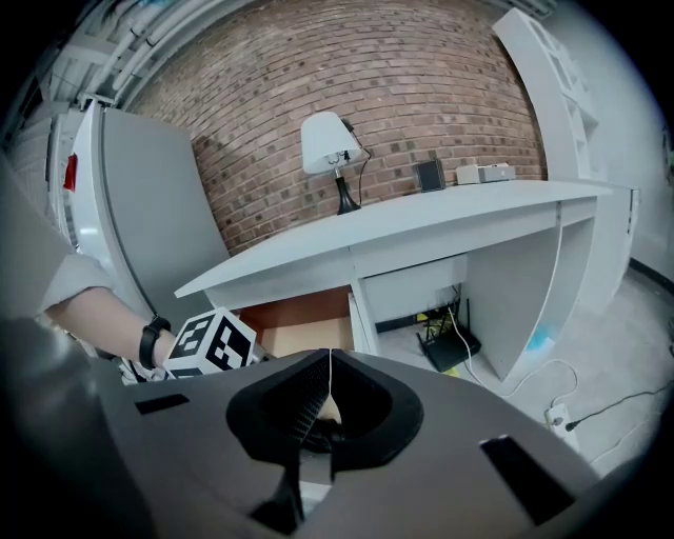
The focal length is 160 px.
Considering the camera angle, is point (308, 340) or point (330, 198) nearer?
point (308, 340)

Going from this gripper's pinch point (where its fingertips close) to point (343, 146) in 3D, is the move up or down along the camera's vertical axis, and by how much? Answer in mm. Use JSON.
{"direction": "up", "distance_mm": 433}

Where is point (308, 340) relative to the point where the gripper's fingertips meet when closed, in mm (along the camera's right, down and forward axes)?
(-58, 118, 251)

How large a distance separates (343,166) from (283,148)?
296 millimetres

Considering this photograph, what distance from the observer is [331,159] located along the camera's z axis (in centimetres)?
51.6

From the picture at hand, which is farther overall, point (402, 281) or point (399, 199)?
point (402, 281)

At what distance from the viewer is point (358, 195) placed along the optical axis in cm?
69.7

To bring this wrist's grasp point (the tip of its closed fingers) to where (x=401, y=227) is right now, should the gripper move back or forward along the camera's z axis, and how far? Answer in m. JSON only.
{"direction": "forward", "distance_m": 0.050}

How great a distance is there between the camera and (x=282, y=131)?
586 millimetres

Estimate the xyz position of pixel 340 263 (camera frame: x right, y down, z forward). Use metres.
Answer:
(0.008, -0.008, 0.242)

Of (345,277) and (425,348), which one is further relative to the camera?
(425,348)

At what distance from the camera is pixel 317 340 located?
1.156 feet

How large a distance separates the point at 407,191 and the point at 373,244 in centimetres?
62.1

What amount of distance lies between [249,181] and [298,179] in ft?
0.85

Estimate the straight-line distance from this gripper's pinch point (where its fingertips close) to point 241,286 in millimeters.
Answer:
235

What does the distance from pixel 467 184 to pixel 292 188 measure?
2.699 ft

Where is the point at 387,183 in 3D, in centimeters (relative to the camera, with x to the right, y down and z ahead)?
(23.8, -39.3, 66.7)

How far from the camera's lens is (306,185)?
689 millimetres

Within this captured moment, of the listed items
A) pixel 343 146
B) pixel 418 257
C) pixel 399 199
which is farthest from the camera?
pixel 399 199

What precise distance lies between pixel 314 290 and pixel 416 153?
78.2 centimetres

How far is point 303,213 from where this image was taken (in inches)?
29.10

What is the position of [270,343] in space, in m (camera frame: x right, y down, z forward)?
(-0.170, 0.196, 0.377)

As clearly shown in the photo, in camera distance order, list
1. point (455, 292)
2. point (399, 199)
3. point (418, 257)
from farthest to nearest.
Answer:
point (455, 292), point (399, 199), point (418, 257)

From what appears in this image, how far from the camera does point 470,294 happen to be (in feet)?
2.10

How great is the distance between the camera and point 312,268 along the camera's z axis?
24.8 cm

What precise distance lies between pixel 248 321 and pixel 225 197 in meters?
0.72

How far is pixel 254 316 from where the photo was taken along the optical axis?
0.36 metres
